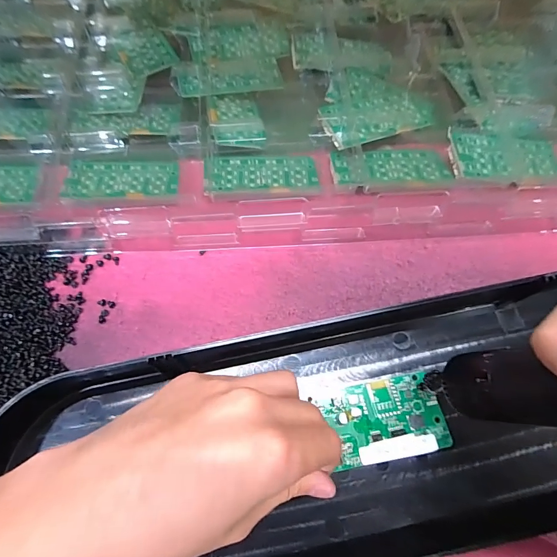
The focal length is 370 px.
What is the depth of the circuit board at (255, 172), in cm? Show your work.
Endpoints: (204, 176), (317, 173)
True span ≈ 9.4 cm
Apparent span = √((317 − 204)² + (176 − 173)²) = 113 px
Depth = focal length × true span / apparent span = 370 × 9.4 / 113 = 30.8 cm
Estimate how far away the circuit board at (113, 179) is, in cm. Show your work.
Endpoints: (64, 180), (178, 179)
True span ≈ 9.4 cm
Apparent span = √((178 − 64)² + (180 − 179)²) = 114 px
Depth = focal length × true span / apparent span = 370 × 9.4 / 114 = 30.5 cm
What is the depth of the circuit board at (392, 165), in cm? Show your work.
Endpoints: (332, 168), (448, 164)
True span ≈ 9.7 cm
Apparent span = √((448 − 332)² + (168 − 164)²) = 116 px
Depth = focal length × true span / apparent span = 370 × 9.7 / 116 = 30.9 cm
